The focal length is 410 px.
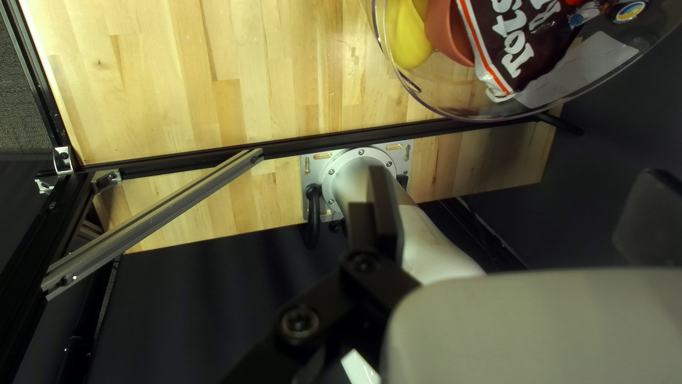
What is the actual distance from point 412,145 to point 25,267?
52.5cm

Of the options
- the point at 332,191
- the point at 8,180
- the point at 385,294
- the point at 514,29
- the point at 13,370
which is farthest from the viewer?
the point at 8,180

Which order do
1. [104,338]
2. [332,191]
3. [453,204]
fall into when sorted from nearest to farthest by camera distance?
[332,191], [104,338], [453,204]

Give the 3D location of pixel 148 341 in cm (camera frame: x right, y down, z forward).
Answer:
(-35.1, 27.3, 74.2)

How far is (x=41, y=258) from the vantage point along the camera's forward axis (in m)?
0.38

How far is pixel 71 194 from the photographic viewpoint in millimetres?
482

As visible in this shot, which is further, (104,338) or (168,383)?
(104,338)

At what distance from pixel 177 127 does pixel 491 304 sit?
0.55 metres

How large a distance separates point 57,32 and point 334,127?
35.8 centimetres

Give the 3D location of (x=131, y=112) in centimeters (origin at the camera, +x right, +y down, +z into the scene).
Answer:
(-26.9, -10.2, 52.2)

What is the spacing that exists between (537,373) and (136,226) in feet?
1.44

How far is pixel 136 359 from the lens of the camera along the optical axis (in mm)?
711

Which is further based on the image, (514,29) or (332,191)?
(332,191)

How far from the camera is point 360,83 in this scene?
59.5cm

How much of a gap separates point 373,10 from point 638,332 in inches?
14.39

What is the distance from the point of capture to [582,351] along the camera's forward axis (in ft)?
0.21

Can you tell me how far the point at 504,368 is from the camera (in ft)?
0.21

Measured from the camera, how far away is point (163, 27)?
48.4 cm

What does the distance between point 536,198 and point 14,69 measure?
1.51m

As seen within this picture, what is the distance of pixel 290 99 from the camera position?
1.891 feet

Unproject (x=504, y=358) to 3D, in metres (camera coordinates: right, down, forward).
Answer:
(0.025, 0.026, 0.064)

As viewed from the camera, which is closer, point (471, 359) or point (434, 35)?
point (471, 359)

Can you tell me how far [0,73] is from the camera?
1.24 metres
